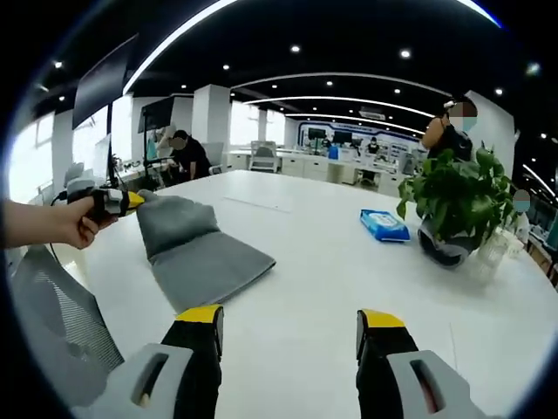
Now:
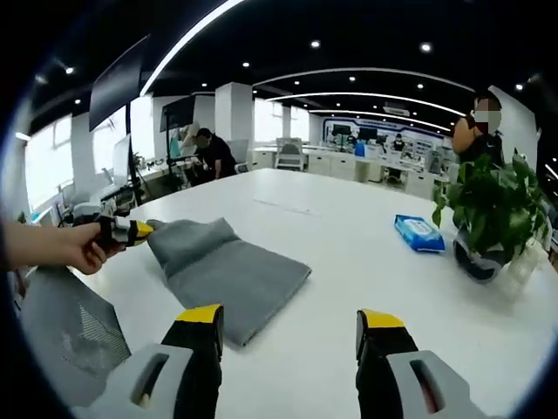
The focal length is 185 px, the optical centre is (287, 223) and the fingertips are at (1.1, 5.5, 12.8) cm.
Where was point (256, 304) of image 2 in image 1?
[221, 288]
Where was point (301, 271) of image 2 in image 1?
[265, 261]
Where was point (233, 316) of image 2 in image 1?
[204, 298]
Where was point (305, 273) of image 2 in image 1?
[269, 263]
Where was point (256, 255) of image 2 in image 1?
[232, 246]
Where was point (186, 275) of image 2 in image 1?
[168, 257]
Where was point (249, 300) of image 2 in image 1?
[219, 285]
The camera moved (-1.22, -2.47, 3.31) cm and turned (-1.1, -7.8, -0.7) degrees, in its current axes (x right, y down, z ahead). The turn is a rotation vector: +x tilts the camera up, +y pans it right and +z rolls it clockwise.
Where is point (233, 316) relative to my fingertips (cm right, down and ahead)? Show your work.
In image 1: (204, 298)
Lens distortion: too large to triangulate
Estimated depth ≈ 23.6 cm
Right of the camera ≈ -7.8 cm
Down from the camera ≈ 13.5 cm
Offset = (right, down, depth) − fingertips = (-7.8, 13.5, 23.6) − (1.1, 5.5, 12.8) = (-8.9, 8.0, 10.8) cm
Between the fingers? no
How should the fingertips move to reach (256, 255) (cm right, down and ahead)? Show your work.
In image 1: (232, 246)
Lens distortion: small
With the camera's turn undone = (232, 246) rotated by (1.1, 7.8, 0.7) degrees = (258, 241)
Shift in y = 241 − 255 = -14 px
Pixels from centre = 241 − 223 = 18 px
Depth = (focal length × move down − pixels from centre × move ahead) ÷ shift = (185 × (-2.47) − 18 × 3.31) ÷ (-14) = (-456.95 − 59.58) ÷ (-14) = -516.53 ÷ (-14) = 36.9 cm
Right of the camera = (x − centre x) × depth ÷ focal length = (256 − 287) × 36.9 ÷ 185 = -6.2 cm
Down from the camera = (y − centre y) × depth ÷ focal length = (255 − 223) × 36.9 ÷ 185 = 6.4 cm
Offset = (right, down, depth) − fingertips = (-6.2, 6.4, 36.9) − (1.1, 5.5, 12.8) = (-7.3, 0.9, 24.1) cm
Between the fingers? no
